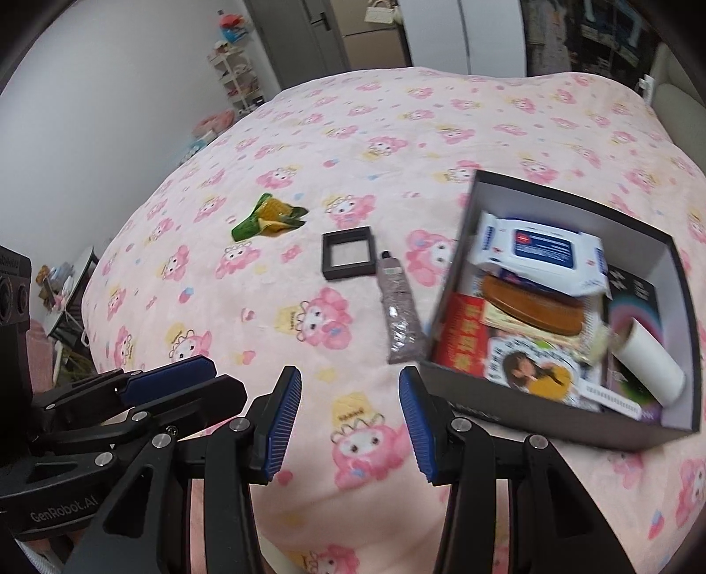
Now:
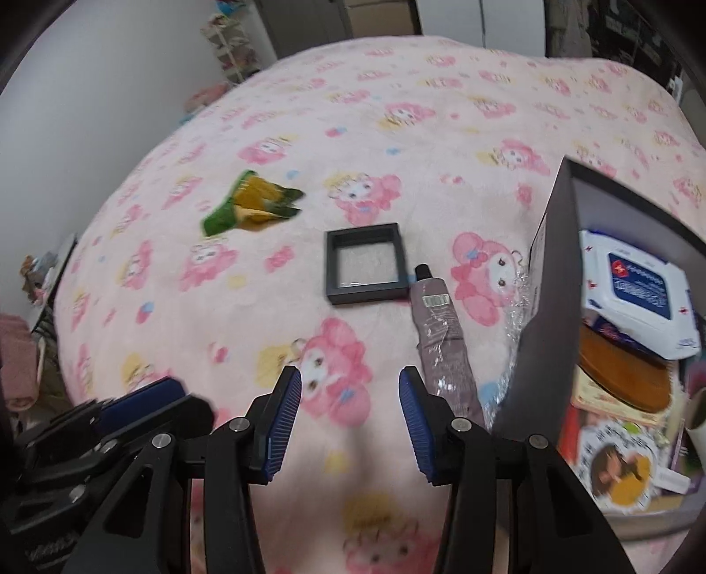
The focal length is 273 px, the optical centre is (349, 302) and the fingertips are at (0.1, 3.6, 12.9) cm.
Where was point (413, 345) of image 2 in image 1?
[379, 300]
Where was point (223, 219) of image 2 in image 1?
[249, 228]
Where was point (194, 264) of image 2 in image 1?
[227, 260]
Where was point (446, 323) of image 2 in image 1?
[398, 283]
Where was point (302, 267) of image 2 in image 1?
[307, 257]
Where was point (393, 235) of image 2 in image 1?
[367, 234]
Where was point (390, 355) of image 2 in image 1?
[363, 306]
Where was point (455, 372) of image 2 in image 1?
[403, 311]
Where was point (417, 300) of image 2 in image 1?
[380, 271]
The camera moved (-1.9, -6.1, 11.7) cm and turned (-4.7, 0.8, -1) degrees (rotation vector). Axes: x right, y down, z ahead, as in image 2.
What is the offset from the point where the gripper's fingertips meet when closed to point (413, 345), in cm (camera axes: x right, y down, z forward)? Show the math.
Match in image 1: (379, 300)
Lens distortion: small
With the camera's turn undone = (379, 300) rotated by (4.7, -0.8, 1) degrees = (375, 278)
Shift in y = 278 - 345 = -67 px
Pixels from centre = 278 - 302 = -24 px
Depth = (focal length · move down - pixels from centre · move ahead) / shift = (273 · (-6.1) - (-24) · 11.7) / (-67) = (-1665.3 - (-280.8)) / (-67) = -1384.5 / (-67) = 20.7 cm
Right of the camera ≈ 5.0 cm
Down from the camera ≈ 3.4 cm
From the fingertips = (right, down, depth) - fingertips = (5.0, 3.4, 20.7) - (0.1, 3.6, 12.9) = (4.9, -0.2, 7.8) cm
Between the fingers? no
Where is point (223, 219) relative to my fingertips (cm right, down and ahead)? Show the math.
Match in image 1: (249, 228)
Lens distortion: too large to triangulate
Depth ≈ 29.9 cm
Right of the camera ≈ -15.4 cm
Down from the camera ≈ -10.2 cm
From the fingertips = (right, down, depth) - fingertips = (-15.4, -10.2, 29.9) - (0.1, 3.6, 12.9) = (-15.5, -13.8, 17.0) cm
Between the fingers? no
